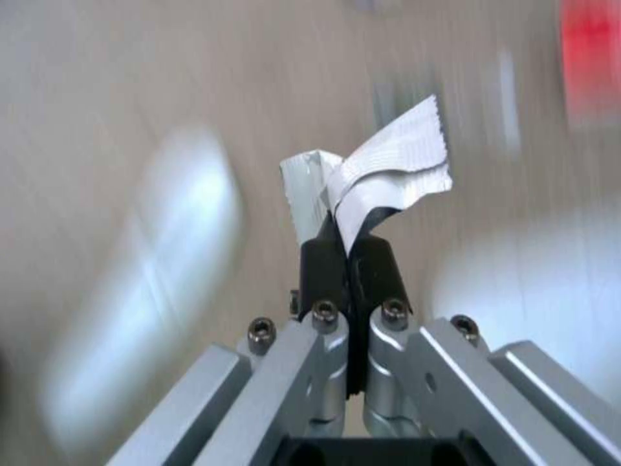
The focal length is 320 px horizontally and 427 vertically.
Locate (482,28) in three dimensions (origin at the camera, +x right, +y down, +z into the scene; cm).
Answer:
(26.3, -23.1, 47.5)

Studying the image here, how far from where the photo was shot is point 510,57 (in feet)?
1.44

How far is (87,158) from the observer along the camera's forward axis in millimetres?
352

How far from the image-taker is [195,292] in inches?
13.27

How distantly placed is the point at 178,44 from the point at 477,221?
368mm

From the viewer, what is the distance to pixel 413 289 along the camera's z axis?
1.050ft

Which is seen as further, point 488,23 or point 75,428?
point 488,23

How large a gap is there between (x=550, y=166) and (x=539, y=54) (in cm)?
15.5

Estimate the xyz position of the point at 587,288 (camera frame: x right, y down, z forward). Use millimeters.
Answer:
(240, 38, 268)

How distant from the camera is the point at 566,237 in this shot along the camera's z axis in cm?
31.8

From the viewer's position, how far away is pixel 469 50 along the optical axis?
458 millimetres

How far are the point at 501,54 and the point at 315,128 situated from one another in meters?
0.29

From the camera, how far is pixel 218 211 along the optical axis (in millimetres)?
361

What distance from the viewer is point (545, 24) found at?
0.46 m

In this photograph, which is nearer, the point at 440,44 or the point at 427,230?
the point at 427,230

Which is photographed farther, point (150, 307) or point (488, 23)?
point (488, 23)

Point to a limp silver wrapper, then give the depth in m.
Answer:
(389, 181), 0.137 m

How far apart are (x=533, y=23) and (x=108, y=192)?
0.60 meters
